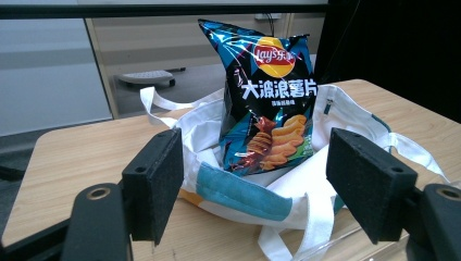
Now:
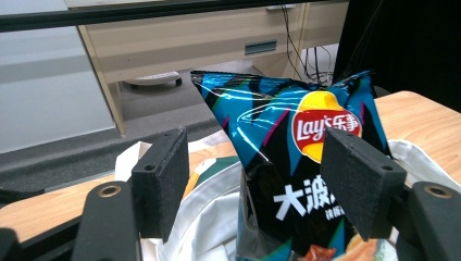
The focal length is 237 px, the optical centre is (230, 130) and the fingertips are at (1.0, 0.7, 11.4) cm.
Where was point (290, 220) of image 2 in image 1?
[250, 99]
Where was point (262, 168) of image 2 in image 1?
[236, 68]
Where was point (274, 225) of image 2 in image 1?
[241, 101]
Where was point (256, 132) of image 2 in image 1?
[232, 50]
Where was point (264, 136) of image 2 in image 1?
[237, 54]
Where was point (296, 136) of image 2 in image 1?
[255, 57]
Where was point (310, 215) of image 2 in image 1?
[261, 99]
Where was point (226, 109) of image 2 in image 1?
[217, 38]
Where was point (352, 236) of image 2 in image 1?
[288, 118]
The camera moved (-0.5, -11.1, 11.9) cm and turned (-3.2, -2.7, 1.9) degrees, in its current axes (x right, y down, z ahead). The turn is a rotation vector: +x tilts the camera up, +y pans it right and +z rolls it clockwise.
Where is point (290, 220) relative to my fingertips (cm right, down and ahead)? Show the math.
Match in image 1: (250, 99)
Lens distortion: small
Corrected for the turn = (250, 99) rotated by (3.2, 2.7, -1.9) degrees = (260, 84)
Disparity in y = 84 − 220 = -136 px
Pixels from centre = 84 − 130 = -46 px
Depth = (focal length × move down − pixels from centre × move ahead) / disparity = (237 × (-11.1) − (-46) × 11.9) / (-136) = (-2630.7 − (-547.4)) / (-136) = -2083.3 / (-136) = 15.3 cm
Right of the camera = (x − centre x) × depth / focal length = (290 − 230) × 15.3 / 237 = 3.9 cm
Down from the camera = (y − centre y) × depth / focal length = (220 − 130) × 15.3 / 237 = 5.8 cm
Offset = (right, down, depth) − fingertips = (3.9, 5.8, 15.3) − (1.0, 0.7, 11.4) = (2.9, 5.1, 3.9) cm
Is that point where the fingertips would close? no
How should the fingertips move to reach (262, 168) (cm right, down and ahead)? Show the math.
Match in image 1: (236, 68)
Lens distortion: small
Corrected for the turn = (236, 68) rotated by (3.2, 2.7, -1.9) degrees = (245, 53)
Disparity in y = 53 − 168 = -115 px
Pixels from centre = 53 − 130 = -77 px
Depth = (focal length × move down − pixels from centre × move ahead) / disparity = (237 × (-11.1) − (-77) × 11.9) / (-115) = (-2630.7 − (-916.3)) / (-115) = -1714.4 / (-115) = 14.9 cm
Right of the camera = (x − centre x) × depth / focal length = (262 − 230) × 14.9 / 237 = 2.0 cm
Down from the camera = (y − centre y) × depth / focal length = (168 − 130) × 14.9 / 237 = 2.4 cm
Offset = (right, down, depth) − fingertips = (2.0, 2.4, 14.9) − (1.0, 0.7, 11.4) = (1.0, 1.7, 3.5) cm
Is that point where the fingertips would close? no
